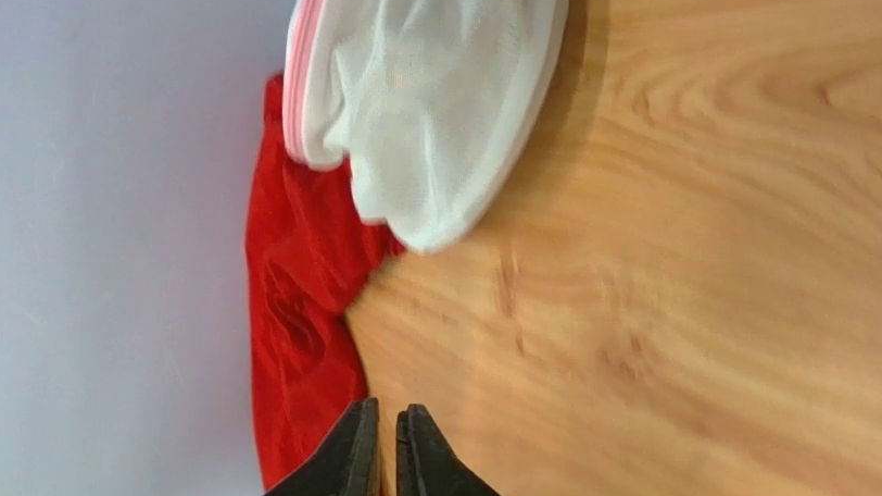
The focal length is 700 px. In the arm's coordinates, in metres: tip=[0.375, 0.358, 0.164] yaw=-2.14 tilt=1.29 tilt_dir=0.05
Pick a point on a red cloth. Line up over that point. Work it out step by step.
Red cloth: pixel (315, 251)
Spot straight below the gripper: (812, 393)
Offset right in the image ≈ -0.317 m
Offset up in the image ≈ 0.081 m
Image right, in the arm's axes = (cos(yaw), sin(yaw)) = (cos(-2.14), sin(-2.14)) = (-0.539, -0.842)
Image up, in the arm's axes = (-sin(yaw), cos(yaw)) = (0.842, -0.539)
Move = offset right × image right + offset up × image up = -0.317 × (-0.539, -0.842) + 0.081 × (0.842, -0.539) = (0.239, 0.223) m
New position = tip + move = (0.375, 0.358) + (0.239, 0.223) = (0.614, 0.581) m
Length of the move = √(0.239² + 0.223²) = 0.327 m
Lined up before moving (within 0.02 m)? 0.327 ≥ 0.02, so no
